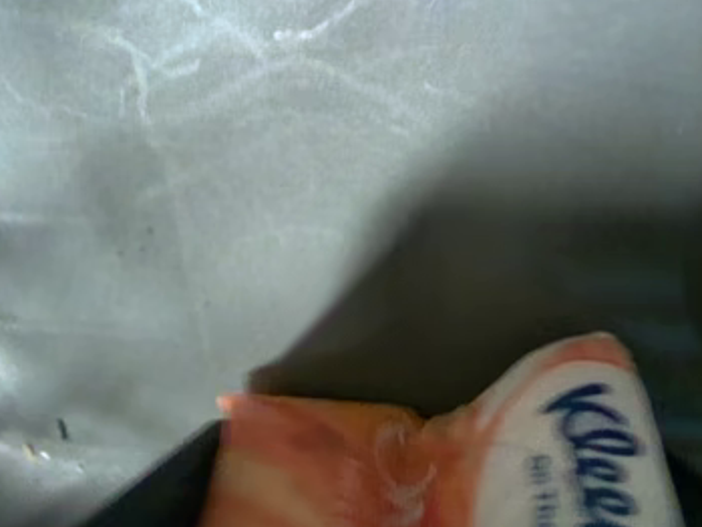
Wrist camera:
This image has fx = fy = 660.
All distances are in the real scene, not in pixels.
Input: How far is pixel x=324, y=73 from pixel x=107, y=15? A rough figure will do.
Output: About 0.03 metres.
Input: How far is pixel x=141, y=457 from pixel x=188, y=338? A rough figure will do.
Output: About 0.03 metres.
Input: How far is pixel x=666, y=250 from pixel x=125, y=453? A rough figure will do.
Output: About 0.09 metres.
